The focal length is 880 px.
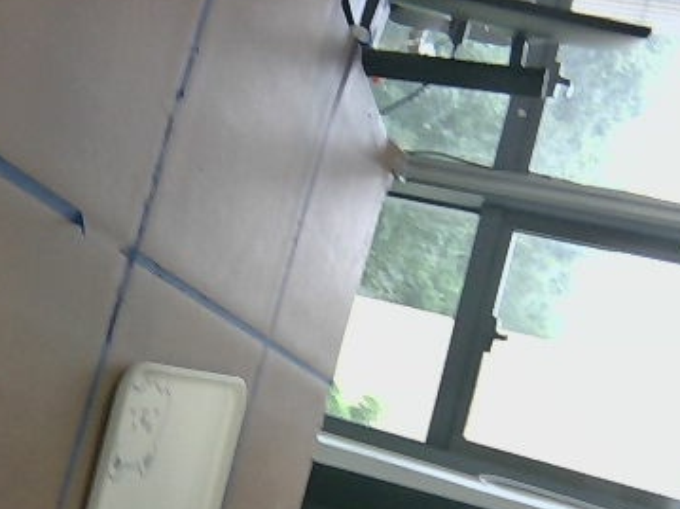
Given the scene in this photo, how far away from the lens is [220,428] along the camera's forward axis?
0.973 m

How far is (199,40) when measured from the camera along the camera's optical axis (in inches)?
29.23

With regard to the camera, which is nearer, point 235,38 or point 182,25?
point 182,25

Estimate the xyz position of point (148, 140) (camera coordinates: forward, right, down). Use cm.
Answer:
(69.2, -15.0, -8.9)

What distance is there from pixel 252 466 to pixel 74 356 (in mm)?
531

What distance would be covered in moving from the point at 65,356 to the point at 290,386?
62.4 centimetres

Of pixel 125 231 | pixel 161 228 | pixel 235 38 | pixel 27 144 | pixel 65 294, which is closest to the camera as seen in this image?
pixel 27 144

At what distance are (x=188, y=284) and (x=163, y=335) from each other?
2.32 inches

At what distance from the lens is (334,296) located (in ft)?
4.445

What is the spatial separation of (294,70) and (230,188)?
183mm

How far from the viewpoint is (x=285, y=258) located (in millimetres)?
1080

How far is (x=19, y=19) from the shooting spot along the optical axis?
20.20 inches

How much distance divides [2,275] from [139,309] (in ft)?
0.653

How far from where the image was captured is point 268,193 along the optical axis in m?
0.974

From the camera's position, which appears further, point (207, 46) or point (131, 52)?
point (207, 46)

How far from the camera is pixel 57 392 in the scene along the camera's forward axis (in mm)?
630

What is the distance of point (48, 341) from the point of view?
60.3cm

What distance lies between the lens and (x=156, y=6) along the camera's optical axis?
2.173ft

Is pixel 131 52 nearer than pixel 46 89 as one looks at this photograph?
No

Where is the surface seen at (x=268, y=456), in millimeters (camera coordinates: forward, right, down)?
(1184, -98, 277)

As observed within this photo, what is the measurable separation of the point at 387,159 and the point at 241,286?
58.7cm

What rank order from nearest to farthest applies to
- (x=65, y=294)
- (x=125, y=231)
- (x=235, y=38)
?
(x=65, y=294) → (x=125, y=231) → (x=235, y=38)

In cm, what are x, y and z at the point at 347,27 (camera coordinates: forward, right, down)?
(112.9, 0.7, -28.0)
